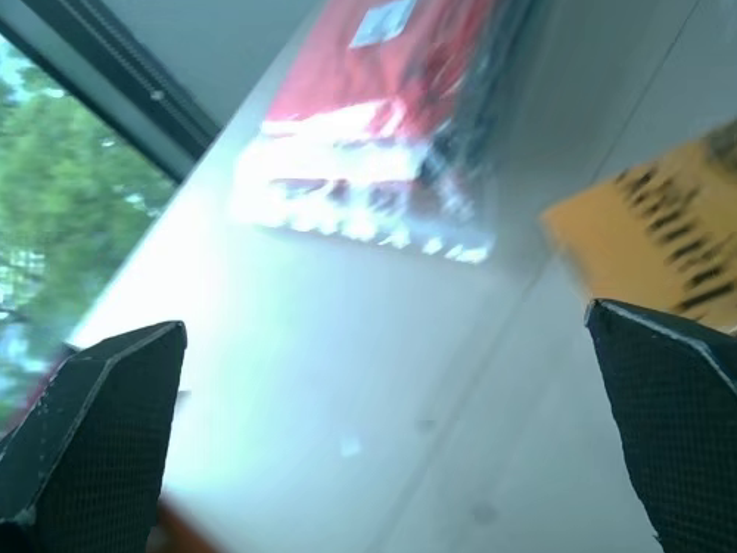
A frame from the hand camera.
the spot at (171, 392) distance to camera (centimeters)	9.3
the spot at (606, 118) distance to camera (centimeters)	35.8
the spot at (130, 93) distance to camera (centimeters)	109.5
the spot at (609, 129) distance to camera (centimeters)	35.1
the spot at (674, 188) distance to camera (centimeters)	27.2
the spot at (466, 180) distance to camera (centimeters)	36.6
